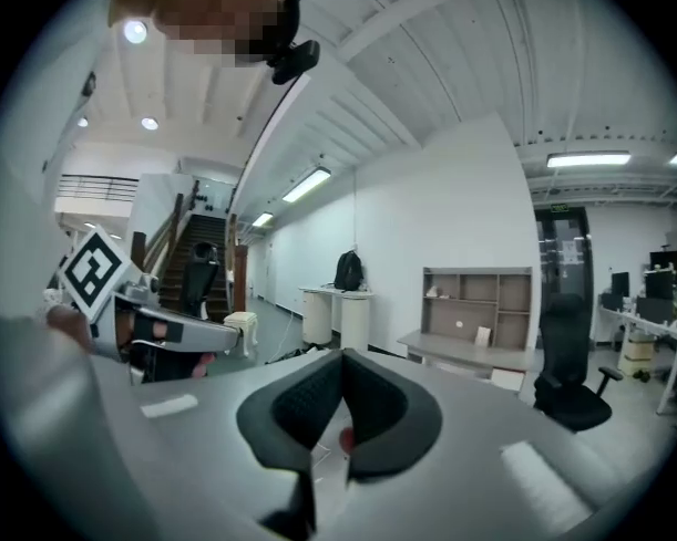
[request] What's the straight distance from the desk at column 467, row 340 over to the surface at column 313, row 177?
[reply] I get 2.49 m.
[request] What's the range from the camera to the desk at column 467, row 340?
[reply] I'd say 1.13 m.
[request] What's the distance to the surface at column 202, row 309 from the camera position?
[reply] Somewhere near 1.38 m.
